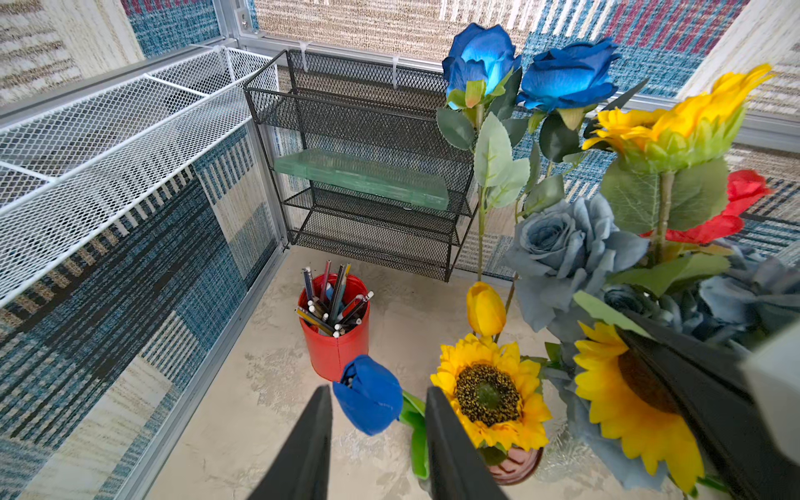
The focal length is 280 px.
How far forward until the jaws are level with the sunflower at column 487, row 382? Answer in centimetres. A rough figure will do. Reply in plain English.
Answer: The remaining forward travel before the fingers are even with the sunflower at column 487, row 382 is 10 centimetres.
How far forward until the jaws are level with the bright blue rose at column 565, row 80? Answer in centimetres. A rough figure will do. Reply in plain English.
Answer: The remaining forward travel before the fingers are even with the bright blue rose at column 565, row 80 is 17 centimetres.
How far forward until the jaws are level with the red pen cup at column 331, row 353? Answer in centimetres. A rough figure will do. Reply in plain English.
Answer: The remaining forward travel before the fingers are even with the red pen cup at column 331, row 353 is 23 centimetres.
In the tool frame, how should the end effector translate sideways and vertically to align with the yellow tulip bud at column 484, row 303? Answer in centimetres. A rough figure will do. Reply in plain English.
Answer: To center the yellow tulip bud at column 484, row 303 on the tool axis, the gripper moves 8 centimetres right and 6 centimetres down.
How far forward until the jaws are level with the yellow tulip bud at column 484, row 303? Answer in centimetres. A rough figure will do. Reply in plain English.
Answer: The remaining forward travel before the fingers are even with the yellow tulip bud at column 484, row 303 is 13 centimetres.
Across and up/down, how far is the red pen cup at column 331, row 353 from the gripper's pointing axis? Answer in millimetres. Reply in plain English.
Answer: The sideways and vertical offset from the gripper's axis to the red pen cup at column 331, row 353 is 80 millimetres left and 227 millimetres down.
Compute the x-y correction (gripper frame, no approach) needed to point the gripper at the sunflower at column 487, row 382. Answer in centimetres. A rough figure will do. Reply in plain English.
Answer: The in-plane displacement from the gripper axis to the sunflower at column 487, row 382 amounts to 9 centimetres right and 12 centimetres down.
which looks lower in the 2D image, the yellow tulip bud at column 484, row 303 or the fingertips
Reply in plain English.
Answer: In the 2D image, the fingertips appear lower than the yellow tulip bud at column 484, row 303.
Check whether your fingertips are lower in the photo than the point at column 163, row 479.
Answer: No.
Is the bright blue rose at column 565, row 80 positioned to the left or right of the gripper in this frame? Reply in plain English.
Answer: Relative to my fingers, the bright blue rose at column 565, row 80 is on my right.
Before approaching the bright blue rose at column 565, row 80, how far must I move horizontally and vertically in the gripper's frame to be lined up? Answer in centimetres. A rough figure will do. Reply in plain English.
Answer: To center the bright blue rose at column 565, row 80 on the tool axis, the gripper moves 13 centimetres right and 10 centimetres up.
